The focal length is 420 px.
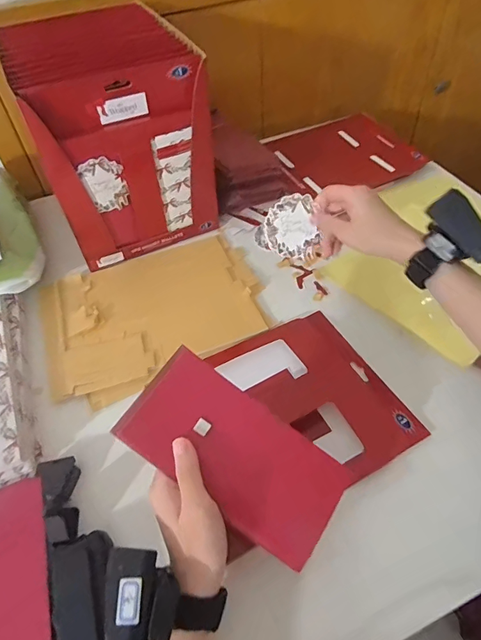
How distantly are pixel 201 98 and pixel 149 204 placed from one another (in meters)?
0.146

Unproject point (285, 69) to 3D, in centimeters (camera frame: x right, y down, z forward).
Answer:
(8.1, -44.7, 75.4)

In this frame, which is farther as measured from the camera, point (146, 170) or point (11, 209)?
point (11, 209)

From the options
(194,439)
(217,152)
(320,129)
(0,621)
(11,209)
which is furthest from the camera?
(320,129)

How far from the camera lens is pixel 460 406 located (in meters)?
0.438

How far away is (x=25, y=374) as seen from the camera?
1.609 ft

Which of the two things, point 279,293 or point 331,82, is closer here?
point 279,293

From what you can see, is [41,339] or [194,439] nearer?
[194,439]

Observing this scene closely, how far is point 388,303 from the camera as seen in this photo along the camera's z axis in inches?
20.74

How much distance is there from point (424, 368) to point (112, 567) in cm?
36.9

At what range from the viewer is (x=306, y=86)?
777 millimetres

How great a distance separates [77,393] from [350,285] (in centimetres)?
36.2

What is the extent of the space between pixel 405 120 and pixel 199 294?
2.216 ft

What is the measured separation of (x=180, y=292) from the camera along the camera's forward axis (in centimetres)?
55.9

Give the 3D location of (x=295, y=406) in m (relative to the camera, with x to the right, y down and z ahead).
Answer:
(0.061, 0.095, 0.465)

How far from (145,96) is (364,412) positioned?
0.421 m

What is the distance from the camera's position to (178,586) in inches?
11.50

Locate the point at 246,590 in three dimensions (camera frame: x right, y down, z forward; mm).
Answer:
(5, 225, 351)

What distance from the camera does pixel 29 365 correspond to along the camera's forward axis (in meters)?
0.502

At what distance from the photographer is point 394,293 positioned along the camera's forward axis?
52.6 centimetres

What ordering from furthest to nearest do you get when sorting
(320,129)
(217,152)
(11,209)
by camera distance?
(320,129) > (217,152) > (11,209)

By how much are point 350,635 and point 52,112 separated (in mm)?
558

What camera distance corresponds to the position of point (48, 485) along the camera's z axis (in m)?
0.405
